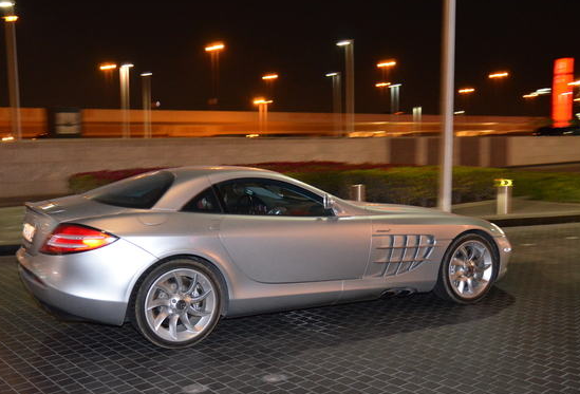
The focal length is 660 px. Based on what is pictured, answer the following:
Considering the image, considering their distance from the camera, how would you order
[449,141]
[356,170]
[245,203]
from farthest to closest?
1. [356,170]
2. [449,141]
3. [245,203]

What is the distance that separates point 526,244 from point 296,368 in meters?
7.01

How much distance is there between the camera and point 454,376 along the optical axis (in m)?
4.71

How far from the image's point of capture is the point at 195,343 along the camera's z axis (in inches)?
215

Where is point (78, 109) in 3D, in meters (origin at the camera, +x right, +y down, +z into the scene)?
(-7.47, -3.10, 23.34)

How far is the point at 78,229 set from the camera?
514 cm

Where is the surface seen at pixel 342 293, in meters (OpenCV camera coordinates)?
(0.48, 0.87, 6.02)

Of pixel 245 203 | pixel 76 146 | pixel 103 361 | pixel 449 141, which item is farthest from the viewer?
pixel 76 146

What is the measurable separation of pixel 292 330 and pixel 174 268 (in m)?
1.29

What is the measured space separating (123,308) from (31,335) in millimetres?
1134

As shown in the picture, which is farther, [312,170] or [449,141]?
[312,170]

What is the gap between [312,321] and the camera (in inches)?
246

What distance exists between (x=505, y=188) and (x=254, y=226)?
9.42m

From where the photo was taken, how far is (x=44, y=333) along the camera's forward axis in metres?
5.77

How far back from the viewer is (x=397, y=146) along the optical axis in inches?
1099

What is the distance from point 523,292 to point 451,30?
574cm

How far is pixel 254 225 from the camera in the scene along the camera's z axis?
18.6 feet

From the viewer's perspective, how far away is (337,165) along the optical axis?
17.7 metres

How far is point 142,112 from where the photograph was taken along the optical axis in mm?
35260

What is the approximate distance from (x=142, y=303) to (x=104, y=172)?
34.2 ft

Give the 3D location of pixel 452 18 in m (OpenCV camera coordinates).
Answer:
(2.82, -3.10, 11.51)

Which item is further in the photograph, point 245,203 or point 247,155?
point 247,155

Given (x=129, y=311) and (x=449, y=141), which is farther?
(x=449, y=141)
